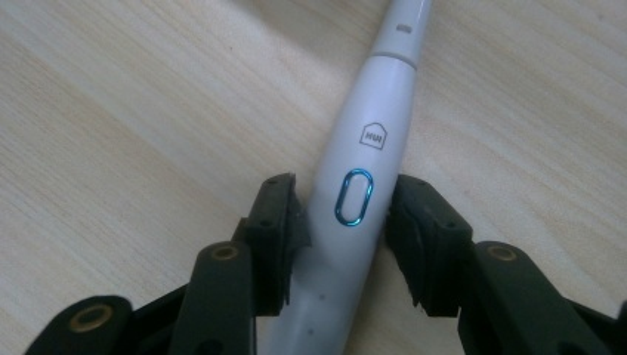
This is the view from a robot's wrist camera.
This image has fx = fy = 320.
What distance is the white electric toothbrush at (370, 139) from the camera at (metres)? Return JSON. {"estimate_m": 0.085}
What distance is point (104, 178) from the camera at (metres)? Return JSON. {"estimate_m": 0.120}
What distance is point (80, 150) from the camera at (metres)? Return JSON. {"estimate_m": 0.121}
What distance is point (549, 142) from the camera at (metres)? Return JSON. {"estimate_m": 0.114}
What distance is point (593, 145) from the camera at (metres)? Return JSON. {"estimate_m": 0.114}
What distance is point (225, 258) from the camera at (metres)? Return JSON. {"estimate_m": 0.066}
